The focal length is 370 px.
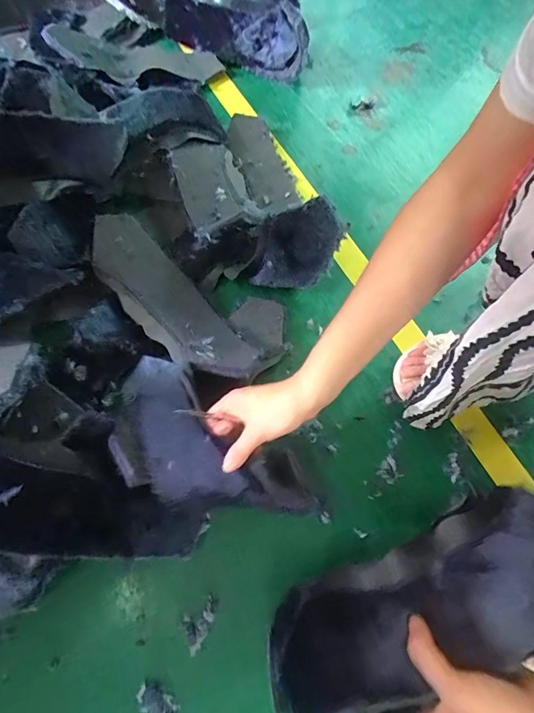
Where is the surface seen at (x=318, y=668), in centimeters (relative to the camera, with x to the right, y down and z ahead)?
(4.0, 23.9, 28.8)

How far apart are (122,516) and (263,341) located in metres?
0.27

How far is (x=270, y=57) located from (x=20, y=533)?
2.883ft

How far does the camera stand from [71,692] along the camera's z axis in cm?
38.7

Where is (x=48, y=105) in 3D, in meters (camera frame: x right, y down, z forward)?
(-0.358, -0.411, 0.614)

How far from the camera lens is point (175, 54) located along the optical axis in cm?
73.9

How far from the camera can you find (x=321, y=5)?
33.88 inches

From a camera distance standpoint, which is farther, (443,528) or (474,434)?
(474,434)

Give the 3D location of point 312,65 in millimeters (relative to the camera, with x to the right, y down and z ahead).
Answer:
(92, -585, 755)

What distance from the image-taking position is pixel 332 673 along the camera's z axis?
0.28 m

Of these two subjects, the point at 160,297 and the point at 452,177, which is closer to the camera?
the point at 452,177

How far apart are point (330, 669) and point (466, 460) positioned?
308 millimetres

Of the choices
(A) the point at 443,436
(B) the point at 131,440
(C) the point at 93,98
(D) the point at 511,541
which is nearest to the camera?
(D) the point at 511,541

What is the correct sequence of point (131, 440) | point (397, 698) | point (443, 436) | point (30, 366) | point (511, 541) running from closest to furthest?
1. point (397, 698)
2. point (511, 541)
3. point (30, 366)
4. point (131, 440)
5. point (443, 436)

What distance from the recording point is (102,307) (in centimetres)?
50.5

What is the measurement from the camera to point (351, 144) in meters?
0.69

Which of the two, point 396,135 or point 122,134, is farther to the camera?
point 396,135

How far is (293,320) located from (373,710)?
407 millimetres

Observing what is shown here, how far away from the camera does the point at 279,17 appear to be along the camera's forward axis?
0.72m

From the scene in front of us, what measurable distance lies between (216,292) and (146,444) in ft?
0.79

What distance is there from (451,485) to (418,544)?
16.8 centimetres

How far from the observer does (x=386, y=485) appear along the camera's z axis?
18.50 inches

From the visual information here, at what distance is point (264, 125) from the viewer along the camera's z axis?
0.67 meters
